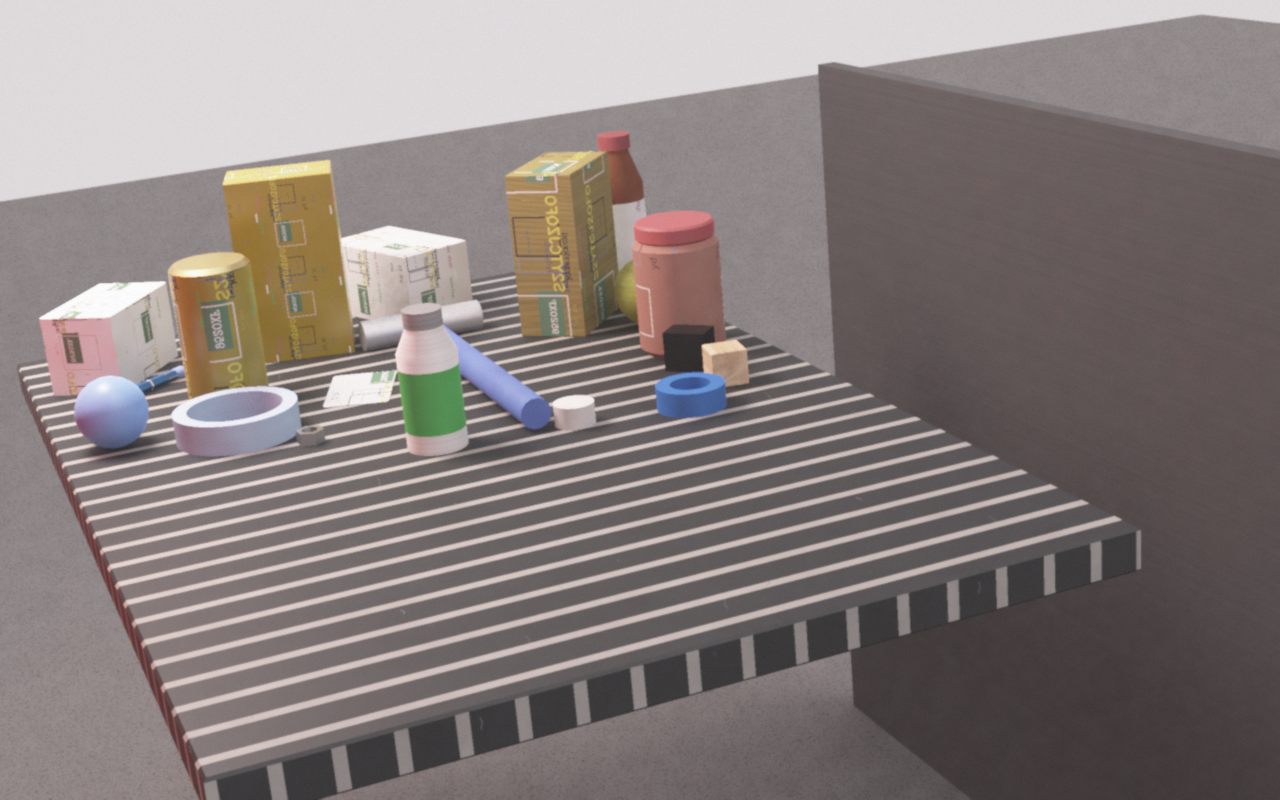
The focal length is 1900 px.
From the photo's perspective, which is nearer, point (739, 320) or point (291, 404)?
point (291, 404)

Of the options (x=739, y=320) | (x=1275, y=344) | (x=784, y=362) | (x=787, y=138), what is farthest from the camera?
(x=787, y=138)

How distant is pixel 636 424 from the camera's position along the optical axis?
57.07 inches

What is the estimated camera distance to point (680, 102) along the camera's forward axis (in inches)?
256.98

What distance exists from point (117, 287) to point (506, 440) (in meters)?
0.481

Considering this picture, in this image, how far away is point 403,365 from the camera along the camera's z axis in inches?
55.34

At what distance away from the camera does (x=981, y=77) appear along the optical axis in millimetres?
6487

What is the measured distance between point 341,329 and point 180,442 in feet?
0.833

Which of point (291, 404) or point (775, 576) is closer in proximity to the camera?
point (775, 576)

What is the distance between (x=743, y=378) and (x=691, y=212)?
0.576 feet

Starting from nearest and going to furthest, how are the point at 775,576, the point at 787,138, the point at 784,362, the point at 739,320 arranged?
the point at 775,576, the point at 784,362, the point at 739,320, the point at 787,138

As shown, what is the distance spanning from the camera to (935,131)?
1.838 metres

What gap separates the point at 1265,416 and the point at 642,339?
0.506 m

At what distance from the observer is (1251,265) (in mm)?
1454

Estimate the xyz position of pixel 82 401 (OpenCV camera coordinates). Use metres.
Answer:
(-0.433, 0.001, 1.477)

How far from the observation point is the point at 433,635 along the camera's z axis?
1.117 metres

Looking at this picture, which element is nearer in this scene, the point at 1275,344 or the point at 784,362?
the point at 1275,344

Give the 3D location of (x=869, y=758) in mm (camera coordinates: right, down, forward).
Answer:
(259, 404, 2144)

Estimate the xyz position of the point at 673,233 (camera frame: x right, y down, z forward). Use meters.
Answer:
(0.028, -0.137, 1.563)

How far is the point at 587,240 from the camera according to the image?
5.535 ft

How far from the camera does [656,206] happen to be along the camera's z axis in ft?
16.356

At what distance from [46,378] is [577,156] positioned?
0.518m

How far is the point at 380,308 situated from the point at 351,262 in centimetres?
5.5
